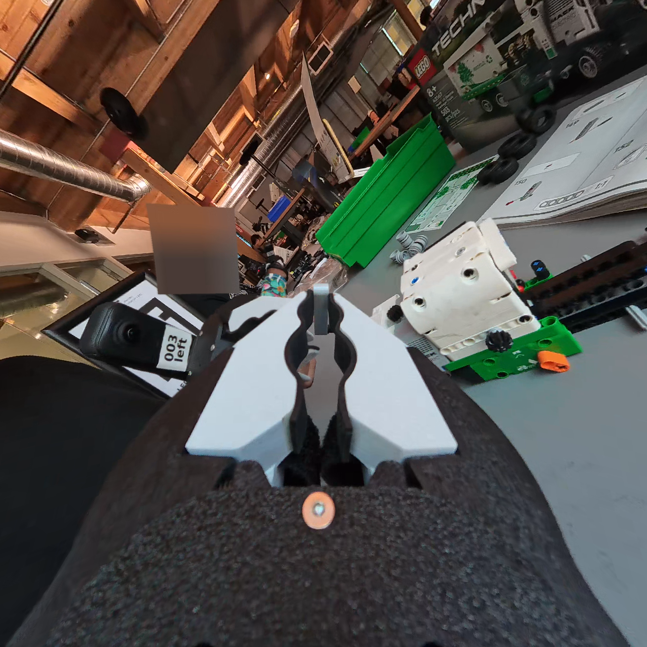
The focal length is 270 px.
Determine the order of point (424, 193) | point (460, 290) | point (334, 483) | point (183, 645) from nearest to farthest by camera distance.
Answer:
1. point (183, 645)
2. point (460, 290)
3. point (334, 483)
4. point (424, 193)

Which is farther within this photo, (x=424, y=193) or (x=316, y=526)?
(x=424, y=193)

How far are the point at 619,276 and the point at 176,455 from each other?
222 millimetres

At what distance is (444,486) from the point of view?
0.185 ft

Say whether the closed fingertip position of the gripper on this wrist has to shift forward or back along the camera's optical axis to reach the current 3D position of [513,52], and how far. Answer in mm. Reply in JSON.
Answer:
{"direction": "forward", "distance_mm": 184}

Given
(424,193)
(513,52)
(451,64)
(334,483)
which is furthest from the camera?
(424,193)

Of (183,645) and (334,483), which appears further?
(334,483)

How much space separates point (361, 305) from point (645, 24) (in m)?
0.399

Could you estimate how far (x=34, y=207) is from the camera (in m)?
3.146

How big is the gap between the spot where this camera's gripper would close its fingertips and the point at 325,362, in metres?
0.289

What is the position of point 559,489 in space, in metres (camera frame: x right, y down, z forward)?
(0.115, 0.080, 0.132)

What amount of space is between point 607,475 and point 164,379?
651 mm

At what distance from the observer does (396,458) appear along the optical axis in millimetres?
63

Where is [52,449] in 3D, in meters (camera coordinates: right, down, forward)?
(-0.248, 0.115, 0.249)

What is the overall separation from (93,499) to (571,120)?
0.614 m

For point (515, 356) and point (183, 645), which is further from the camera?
point (515, 356)

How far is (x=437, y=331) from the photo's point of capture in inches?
6.83

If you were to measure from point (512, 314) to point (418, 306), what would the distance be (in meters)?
0.050

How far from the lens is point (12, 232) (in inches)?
103.06

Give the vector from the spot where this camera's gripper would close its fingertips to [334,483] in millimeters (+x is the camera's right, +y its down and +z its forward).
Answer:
(10, 143, 65)

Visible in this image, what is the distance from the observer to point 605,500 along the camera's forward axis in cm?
11.9

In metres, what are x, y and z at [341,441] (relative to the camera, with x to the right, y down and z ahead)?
(0.005, 0.036, 0.082)

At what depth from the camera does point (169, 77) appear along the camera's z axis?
3.249 m

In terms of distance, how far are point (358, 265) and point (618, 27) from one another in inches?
17.04

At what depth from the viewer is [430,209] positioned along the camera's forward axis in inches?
19.17

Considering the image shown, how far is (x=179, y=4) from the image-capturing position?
3017 millimetres

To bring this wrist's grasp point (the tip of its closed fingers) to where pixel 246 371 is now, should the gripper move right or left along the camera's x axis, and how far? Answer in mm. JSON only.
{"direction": "left", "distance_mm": 23}
